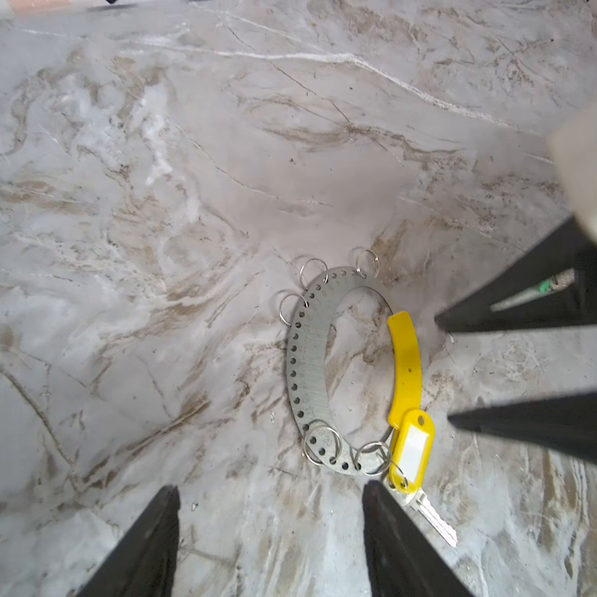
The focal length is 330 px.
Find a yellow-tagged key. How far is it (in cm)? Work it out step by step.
Position in the image: (416, 430)
Edge pixels: (394, 447), (429, 455)
Size in the image = √((429 − 394)² + (455 − 447)²) = 36 px
Physical size ≈ 2.3 cm
Depth = focal length × physical size / size in the image = 330 × 2.3 / 36 = 21.1 cm
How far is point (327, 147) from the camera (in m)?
0.30
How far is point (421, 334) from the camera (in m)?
0.25
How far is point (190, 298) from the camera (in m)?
0.23
